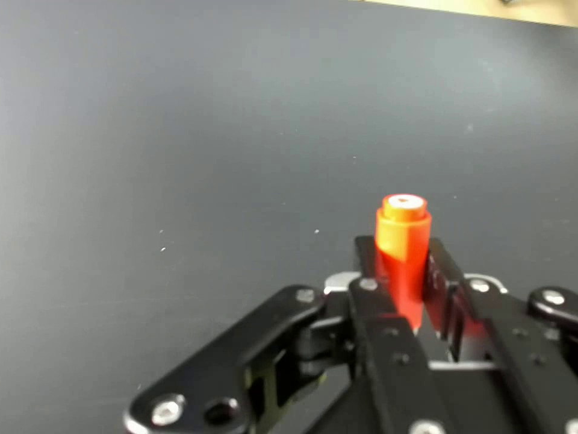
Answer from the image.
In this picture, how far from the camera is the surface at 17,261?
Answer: ~30.5 centimeters.
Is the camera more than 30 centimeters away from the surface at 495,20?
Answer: Yep.
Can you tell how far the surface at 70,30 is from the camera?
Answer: ~33.4 centimeters.
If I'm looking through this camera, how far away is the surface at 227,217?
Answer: ~34.8 centimeters.
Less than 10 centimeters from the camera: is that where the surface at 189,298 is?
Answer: Nope.
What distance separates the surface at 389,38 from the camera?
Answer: ~41.2 centimeters.
